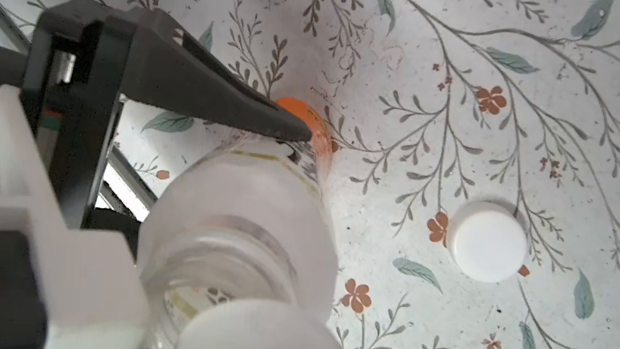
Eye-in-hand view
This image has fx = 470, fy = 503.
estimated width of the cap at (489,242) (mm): 39
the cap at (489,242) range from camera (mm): 259
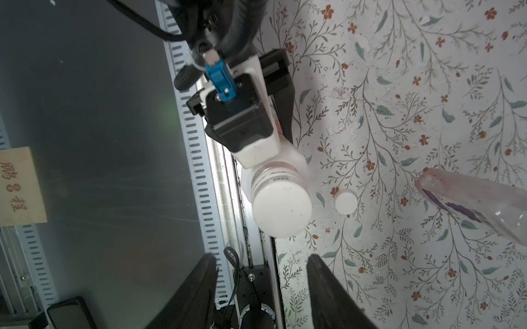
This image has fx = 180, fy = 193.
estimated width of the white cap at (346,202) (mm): 41
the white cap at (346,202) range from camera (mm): 324
